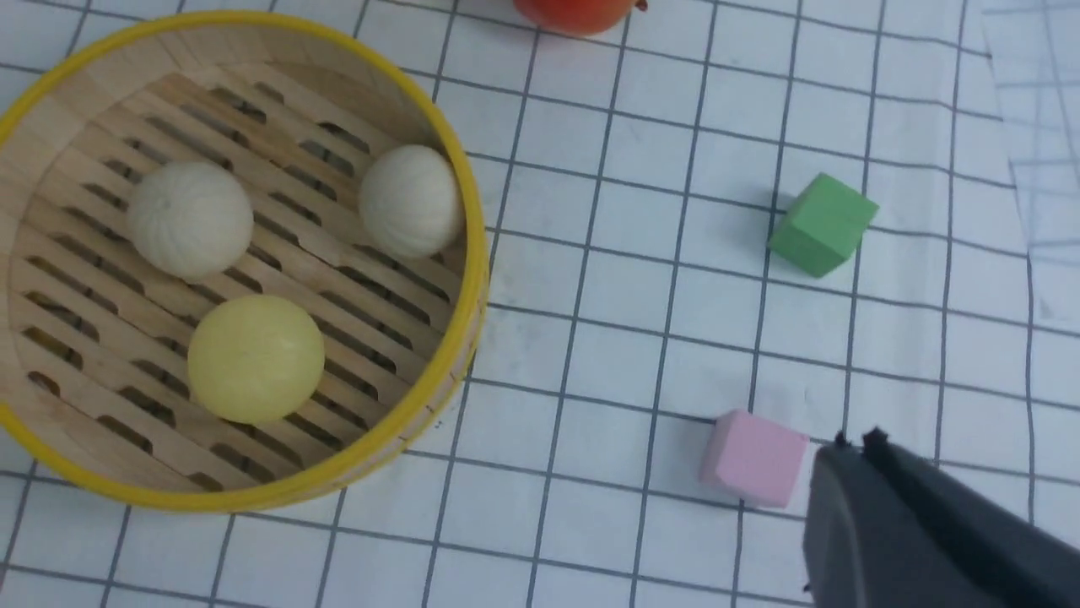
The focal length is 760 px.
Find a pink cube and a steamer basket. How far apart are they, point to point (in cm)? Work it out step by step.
Pink cube: pixel (755, 450), depth ≈ 35.2 cm
Steamer basket: pixel (249, 91), depth ≈ 38.4 cm
Gap in the image plane ≈ 30.0 cm
Depth gap = 38.4 - 35.2 = 3.2 cm
Distance = sqrt(gap in the image plane^2 + depth gap^2) = sqrt(30.0^2 + 3.2^2) = 30.2 cm
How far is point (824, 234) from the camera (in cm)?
37.7
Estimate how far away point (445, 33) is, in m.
0.43
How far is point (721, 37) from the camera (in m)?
0.44
